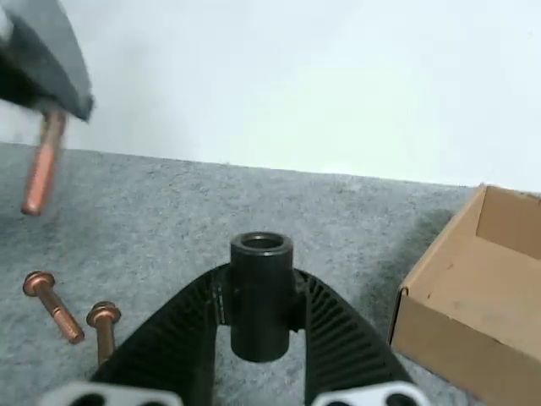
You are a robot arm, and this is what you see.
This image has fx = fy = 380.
[INFO] Distance (the spot at pixel (x=269, y=298), the black sleeve located at (x=260, y=325)): 0.9 centimeters
[INFO] distance camera to the black sleeve located at (x=260, y=325): 11.1 centimeters
[INFO] depth reading for the spot at pixel (x=200, y=82): 42.4 centimeters
[INFO] the spot at pixel (x=139, y=347) ↔ the spot at pixel (x=200, y=82) distance: 38.3 centimeters
